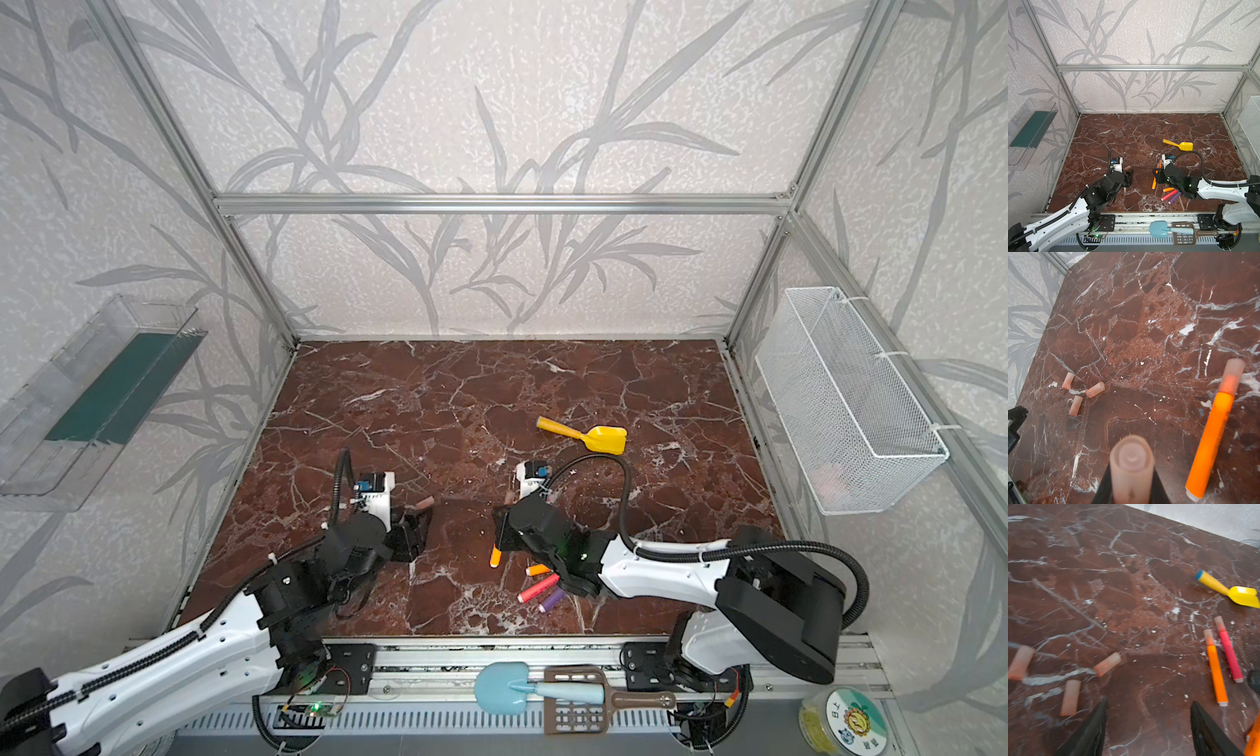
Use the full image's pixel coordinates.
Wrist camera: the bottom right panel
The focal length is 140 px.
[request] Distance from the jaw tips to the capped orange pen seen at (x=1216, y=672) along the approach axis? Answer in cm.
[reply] 13.1 cm
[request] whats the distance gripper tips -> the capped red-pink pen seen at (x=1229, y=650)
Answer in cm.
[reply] 25.4 cm
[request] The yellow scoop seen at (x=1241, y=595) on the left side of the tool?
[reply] no
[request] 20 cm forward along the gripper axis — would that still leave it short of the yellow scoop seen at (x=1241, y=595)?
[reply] yes
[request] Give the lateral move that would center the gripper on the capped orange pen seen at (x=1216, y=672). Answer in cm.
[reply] right by 12.4 cm
